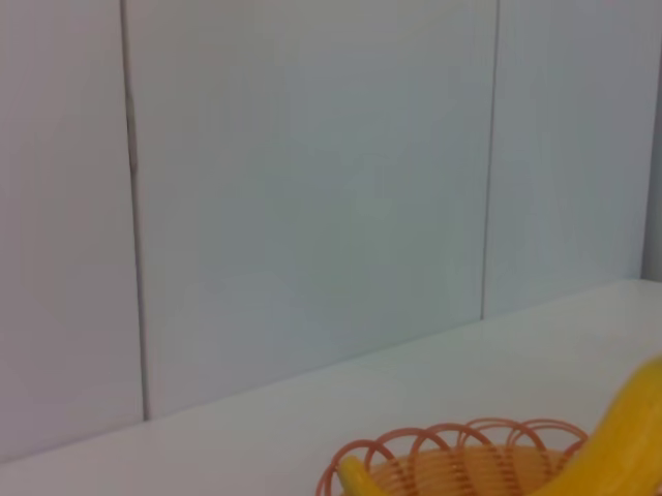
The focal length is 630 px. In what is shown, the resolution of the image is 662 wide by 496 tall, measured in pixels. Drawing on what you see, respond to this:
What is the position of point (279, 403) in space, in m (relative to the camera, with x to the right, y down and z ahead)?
(-0.034, 0.118, 0.488)

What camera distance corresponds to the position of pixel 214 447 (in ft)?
1.382

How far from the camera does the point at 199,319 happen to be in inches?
18.44

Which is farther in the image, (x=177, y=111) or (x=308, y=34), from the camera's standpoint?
(x=308, y=34)

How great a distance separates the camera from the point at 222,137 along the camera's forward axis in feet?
1.483

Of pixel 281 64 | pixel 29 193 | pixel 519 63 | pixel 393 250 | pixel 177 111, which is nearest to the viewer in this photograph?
pixel 29 193

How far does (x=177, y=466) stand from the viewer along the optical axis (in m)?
0.399

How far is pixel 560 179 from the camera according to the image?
738 millimetres

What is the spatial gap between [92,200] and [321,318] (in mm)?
221

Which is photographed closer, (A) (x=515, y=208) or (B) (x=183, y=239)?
(B) (x=183, y=239)

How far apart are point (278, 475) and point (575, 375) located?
29.1 cm

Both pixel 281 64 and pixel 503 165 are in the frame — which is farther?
pixel 503 165

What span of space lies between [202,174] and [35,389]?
0.178 meters

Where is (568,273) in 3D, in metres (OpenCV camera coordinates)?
(0.304, 0.028, 0.790)

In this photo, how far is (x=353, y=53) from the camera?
0.512 meters

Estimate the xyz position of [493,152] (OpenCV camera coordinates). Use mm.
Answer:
(175, -102, 652)

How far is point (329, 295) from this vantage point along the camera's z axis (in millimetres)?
545

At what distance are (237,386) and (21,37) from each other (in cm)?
28.9

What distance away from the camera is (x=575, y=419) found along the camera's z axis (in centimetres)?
46.5

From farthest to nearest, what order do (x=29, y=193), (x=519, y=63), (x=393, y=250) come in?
(x=519, y=63) > (x=393, y=250) > (x=29, y=193)

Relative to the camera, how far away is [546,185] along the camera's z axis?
0.724 metres

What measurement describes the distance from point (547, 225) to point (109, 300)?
519mm

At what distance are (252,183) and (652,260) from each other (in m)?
0.689
